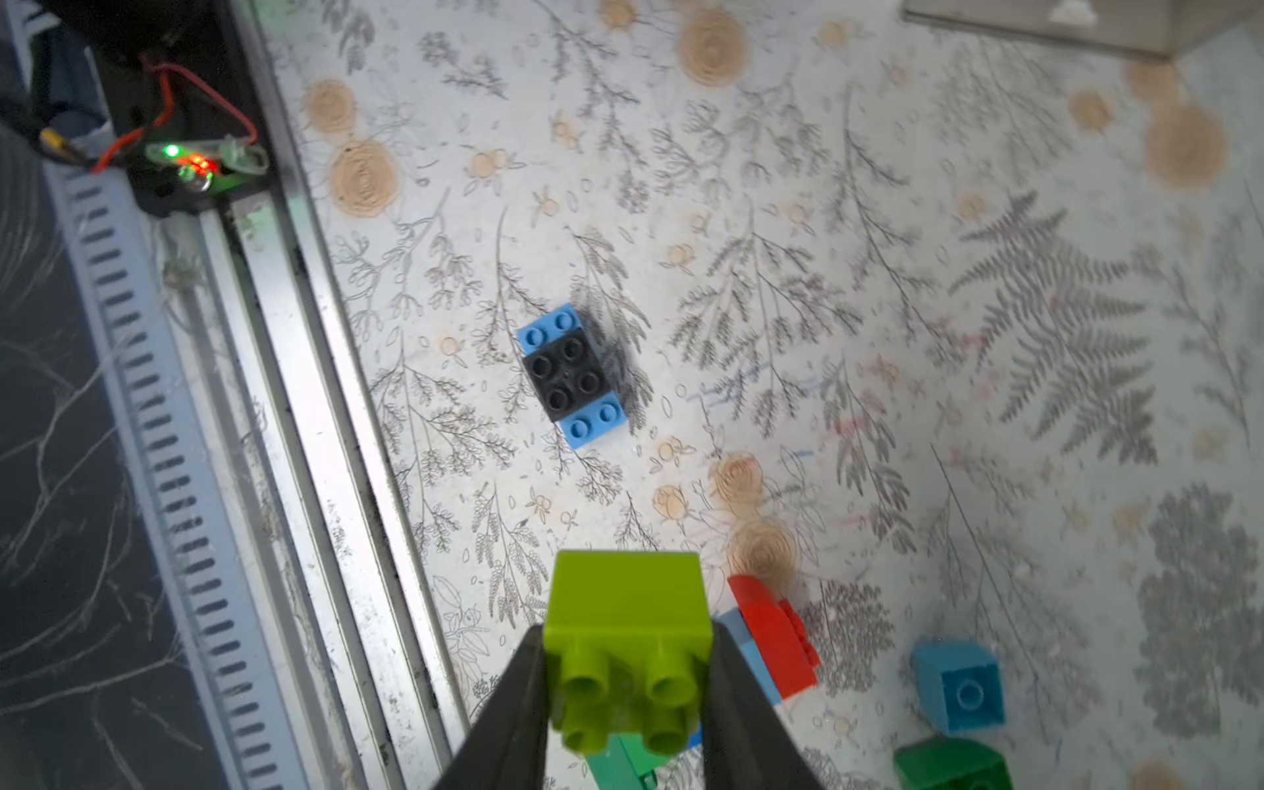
Prompt: To make the light blue brick @ 958,673's bounding box enclose the lime lego brick @ 629,621 as well, do you extend it on the right or left side?
Response: left

Prompt: Which way would you flick the lime lego brick @ 629,621, right or left from the camera's view, to shrink its gap to the light blue brick @ 958,673?
Response: right

